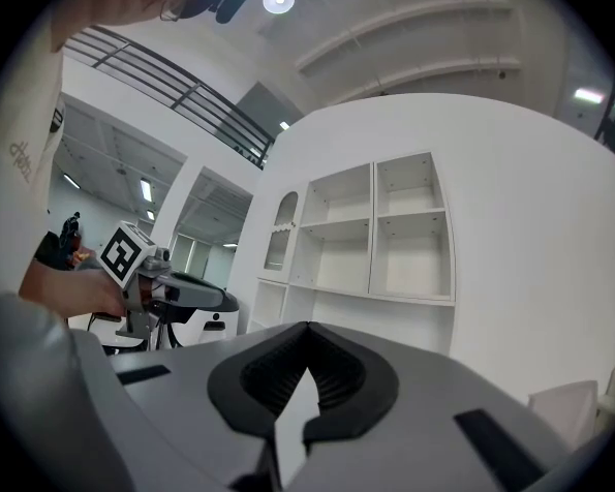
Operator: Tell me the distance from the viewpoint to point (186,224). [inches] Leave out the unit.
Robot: 194.8
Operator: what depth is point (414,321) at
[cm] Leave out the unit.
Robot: 57.1
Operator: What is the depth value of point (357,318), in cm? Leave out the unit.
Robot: 74.5
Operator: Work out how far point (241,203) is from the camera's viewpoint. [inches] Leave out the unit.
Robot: 115.0
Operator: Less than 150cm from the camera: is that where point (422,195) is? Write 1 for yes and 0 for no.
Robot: 1
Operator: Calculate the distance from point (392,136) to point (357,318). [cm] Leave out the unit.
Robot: 123.6
